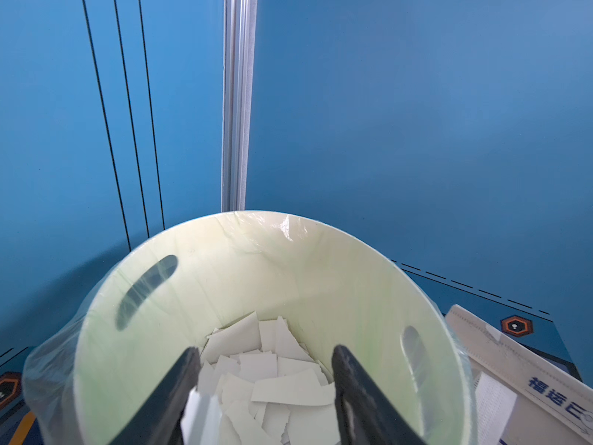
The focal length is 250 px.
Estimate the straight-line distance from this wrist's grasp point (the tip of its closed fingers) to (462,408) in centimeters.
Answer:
13.2

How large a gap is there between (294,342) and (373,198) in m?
0.30

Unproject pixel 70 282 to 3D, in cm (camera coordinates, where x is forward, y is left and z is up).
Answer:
(29.7, 30.0, -7.4)

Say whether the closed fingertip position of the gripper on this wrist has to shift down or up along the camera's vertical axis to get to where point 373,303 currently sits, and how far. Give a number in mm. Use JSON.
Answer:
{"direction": "down", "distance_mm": 31}

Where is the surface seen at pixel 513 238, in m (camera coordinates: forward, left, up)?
(0.464, -0.358, -0.024)

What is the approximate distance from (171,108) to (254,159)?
0.22 m

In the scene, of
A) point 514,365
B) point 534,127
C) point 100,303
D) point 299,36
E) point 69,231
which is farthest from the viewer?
point 299,36

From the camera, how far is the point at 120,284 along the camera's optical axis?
0.619 ft

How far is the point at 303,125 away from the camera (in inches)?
19.77

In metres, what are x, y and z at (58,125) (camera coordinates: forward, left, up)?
(0.240, 0.260, 0.099)

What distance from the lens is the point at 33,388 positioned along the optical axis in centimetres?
12.4

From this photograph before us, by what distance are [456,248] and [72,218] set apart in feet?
2.01

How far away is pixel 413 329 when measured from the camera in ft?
0.74

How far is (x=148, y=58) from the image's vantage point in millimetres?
318

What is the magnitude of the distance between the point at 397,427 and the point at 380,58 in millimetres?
477

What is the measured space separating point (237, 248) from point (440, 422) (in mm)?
238

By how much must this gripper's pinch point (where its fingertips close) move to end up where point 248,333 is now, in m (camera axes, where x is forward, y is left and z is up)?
(0.274, 0.063, -0.107)

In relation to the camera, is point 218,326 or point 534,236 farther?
point 534,236

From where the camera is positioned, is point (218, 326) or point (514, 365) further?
point (218, 326)

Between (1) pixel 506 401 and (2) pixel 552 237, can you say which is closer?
(1) pixel 506 401

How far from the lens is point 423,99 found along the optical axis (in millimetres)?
426

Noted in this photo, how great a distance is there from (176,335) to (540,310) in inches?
23.98

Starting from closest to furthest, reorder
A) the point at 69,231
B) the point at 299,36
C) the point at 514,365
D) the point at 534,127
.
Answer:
the point at 514,365
the point at 69,231
the point at 534,127
the point at 299,36

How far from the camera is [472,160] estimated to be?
438 mm

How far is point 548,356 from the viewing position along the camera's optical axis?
52.5 centimetres

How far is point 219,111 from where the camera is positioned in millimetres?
496

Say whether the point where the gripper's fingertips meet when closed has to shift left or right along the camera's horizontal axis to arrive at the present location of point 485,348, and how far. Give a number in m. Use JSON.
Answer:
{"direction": "right", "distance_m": 0.185}
